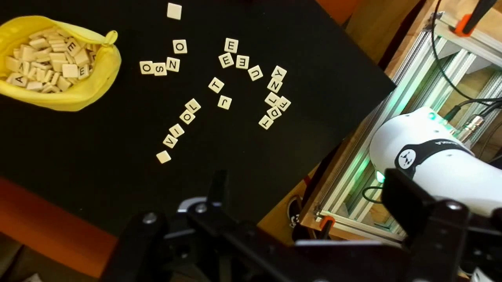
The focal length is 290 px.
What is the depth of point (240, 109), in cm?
46.4
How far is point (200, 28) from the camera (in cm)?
41.7
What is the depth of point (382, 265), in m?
0.086
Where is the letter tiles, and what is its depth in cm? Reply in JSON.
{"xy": [215, 85], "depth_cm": 44.7}
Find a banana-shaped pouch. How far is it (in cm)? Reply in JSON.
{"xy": [106, 72], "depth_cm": 40.7}
